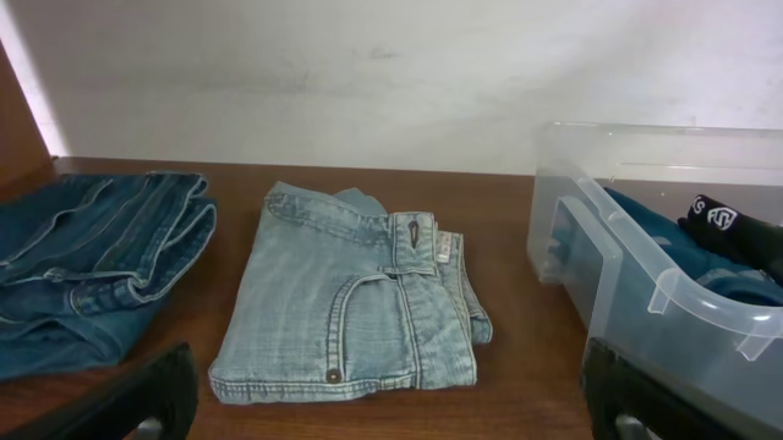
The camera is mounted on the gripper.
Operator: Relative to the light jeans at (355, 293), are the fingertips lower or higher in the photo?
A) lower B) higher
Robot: A
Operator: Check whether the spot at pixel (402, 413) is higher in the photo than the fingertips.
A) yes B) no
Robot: B
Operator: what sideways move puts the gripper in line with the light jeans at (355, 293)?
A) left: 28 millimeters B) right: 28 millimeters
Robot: A
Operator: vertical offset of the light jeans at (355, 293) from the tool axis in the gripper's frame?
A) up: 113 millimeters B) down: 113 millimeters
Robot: B
